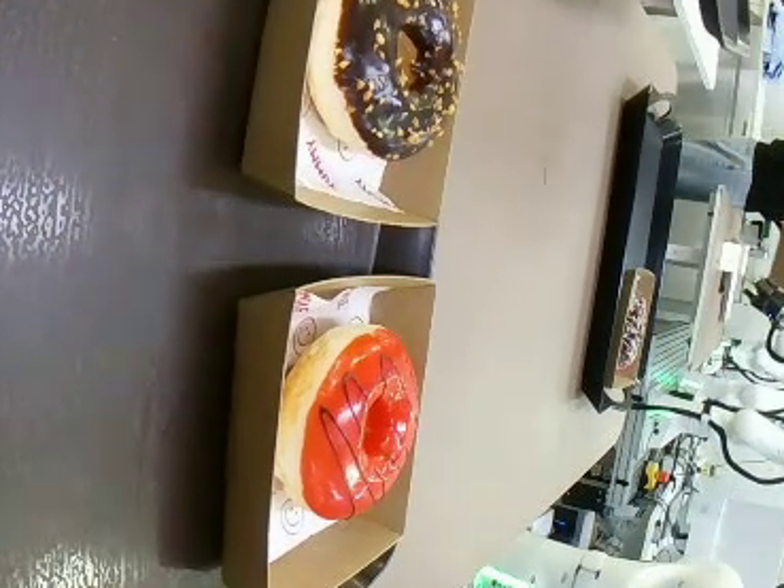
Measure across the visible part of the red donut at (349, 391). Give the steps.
Real size ≈ 8.9 cm
Edge pixels: (347, 325), (347, 516)
Size in pixels = 516 - 325 = 191 px
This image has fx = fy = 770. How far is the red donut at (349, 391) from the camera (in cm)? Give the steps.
Distance from the camera = focal length × real size / size in pixels = 770 × 8.9 / 191 = 35.9 cm
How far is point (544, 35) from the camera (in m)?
0.559
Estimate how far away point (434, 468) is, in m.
0.532
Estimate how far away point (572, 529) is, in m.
2.900
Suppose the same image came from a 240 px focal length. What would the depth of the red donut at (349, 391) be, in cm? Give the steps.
Distance from the camera = focal length × real size / size in pixels = 240 × 8.9 / 191 = 11.2 cm
